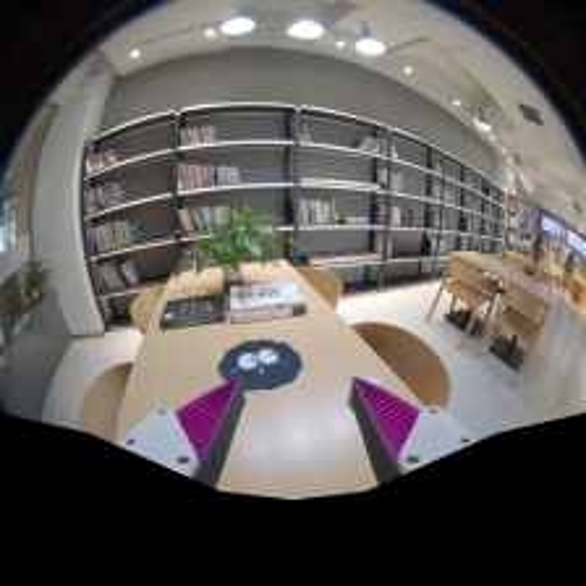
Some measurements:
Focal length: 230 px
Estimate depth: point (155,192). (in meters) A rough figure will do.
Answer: around 1.8 metres
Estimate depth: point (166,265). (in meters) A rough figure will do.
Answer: around 2.2 metres
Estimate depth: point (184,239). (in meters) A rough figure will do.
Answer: around 1.9 metres
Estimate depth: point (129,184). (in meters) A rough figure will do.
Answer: around 1.7 metres
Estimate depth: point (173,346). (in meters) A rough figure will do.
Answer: around 0.6 metres
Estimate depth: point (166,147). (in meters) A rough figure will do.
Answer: around 1.7 metres
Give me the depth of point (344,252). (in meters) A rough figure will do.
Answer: around 2.7 metres
